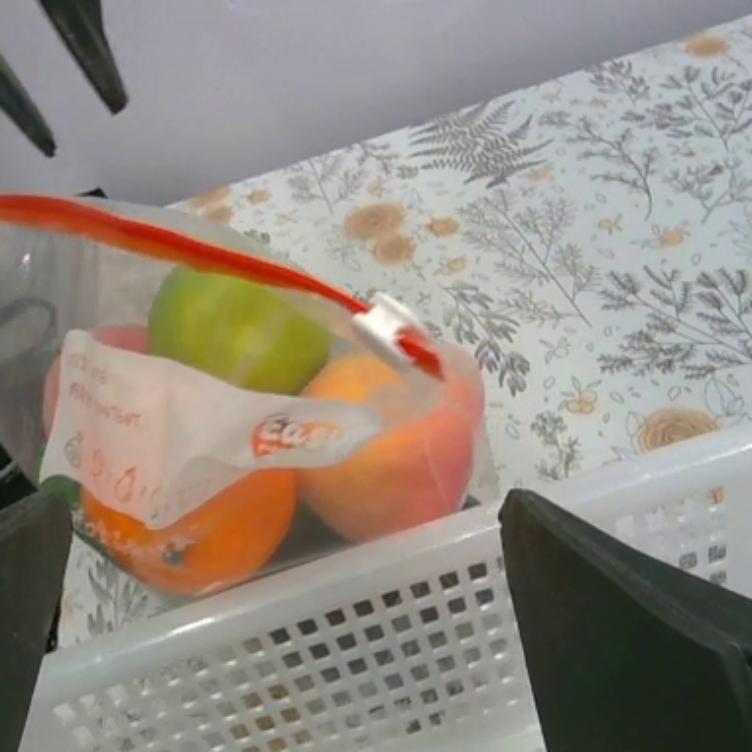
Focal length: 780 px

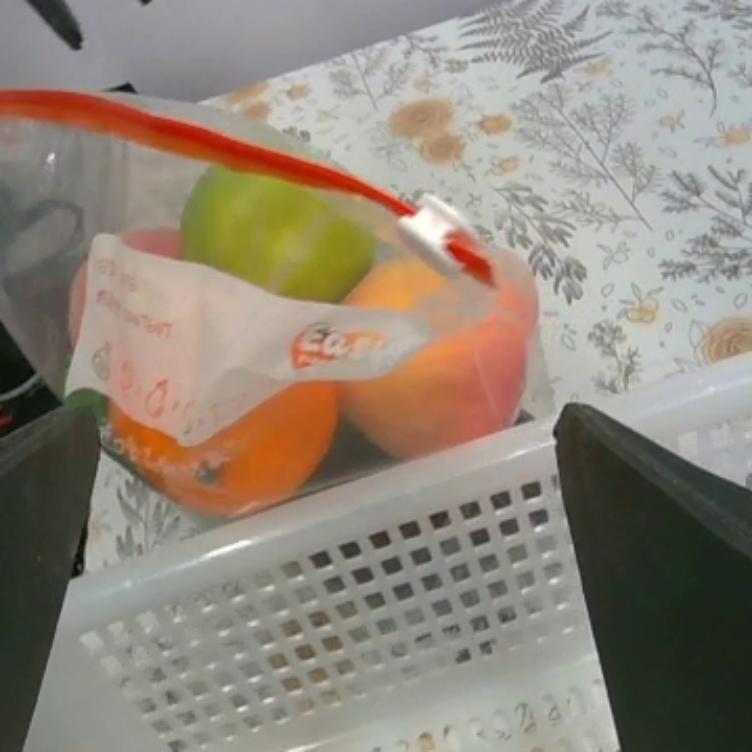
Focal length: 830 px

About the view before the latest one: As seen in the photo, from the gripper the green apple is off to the left.
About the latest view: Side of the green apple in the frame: left.
